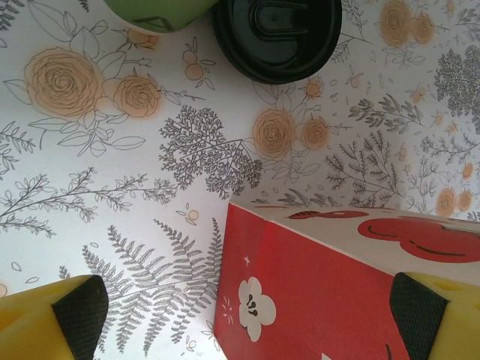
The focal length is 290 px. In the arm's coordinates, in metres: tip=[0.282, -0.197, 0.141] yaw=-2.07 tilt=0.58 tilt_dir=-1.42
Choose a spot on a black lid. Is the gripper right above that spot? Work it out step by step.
Black lid: pixel (277, 41)
Going straight down, the gripper lands at: (163, 211)
Offset right in the picture ≈ 0.082 m
Offset up in the picture ≈ 0.119 m
Picture right, in the arm's axes = (cos(yaw), sin(yaw)) = (cos(-2.07), sin(-2.07)) = (-0.479, -0.878)
Picture up, in the arm's axes = (-sin(yaw), cos(yaw)) = (0.878, -0.479)
Move = offset right · picture right + offset up · picture up = 0.082 · (-0.479, -0.878) + 0.119 · (0.878, -0.479) = (0.065, -0.129) m
New position = tip + move = (0.282, -0.197) + (0.065, -0.129) = (0.347, -0.326) m
Distance to move = √(0.065² + (-0.129)²) = 0.144 m
Lined up (within 0.02 m)? 0.144 ≥ 0.02, so no
